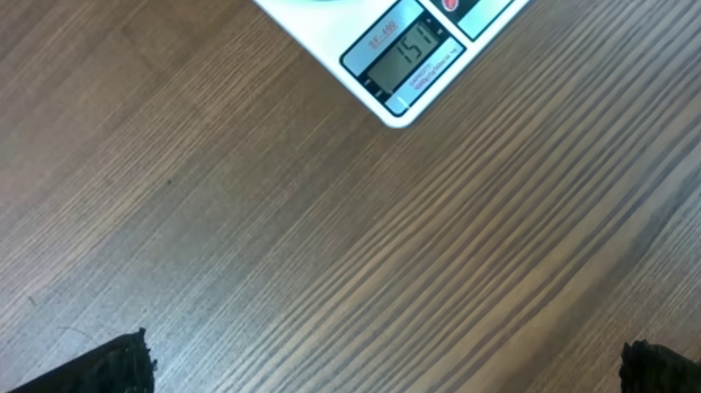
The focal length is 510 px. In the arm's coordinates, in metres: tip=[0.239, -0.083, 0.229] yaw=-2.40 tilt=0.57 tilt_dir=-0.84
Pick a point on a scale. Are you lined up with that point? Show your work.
Scale: at (395, 18)
Spot straight below the gripper: (398, 279)
Offset right in the image ≈ -0.003 m
Offset up in the image ≈ 0.170 m
Image right, in the arm's axes = (cos(yaw), sin(yaw)) = (cos(-2.40), sin(-2.40)) = (-0.737, -0.675)
Image up, in the arm's axes = (-sin(yaw), cos(yaw)) = (0.675, -0.737)
Move = offset right · image right + offset up · image up = -0.003 · (-0.737, -0.675) + 0.170 · (0.675, -0.737) = (0.117, -0.123) m
Target = tip + move = (0.239, -0.083) + (0.117, -0.123) = (0.356, -0.206) m
Distance to move = √(0.117² + (-0.123)²) = 0.170 m
Lined up (within 0.02 m)? 0.170 ≥ 0.02, so no
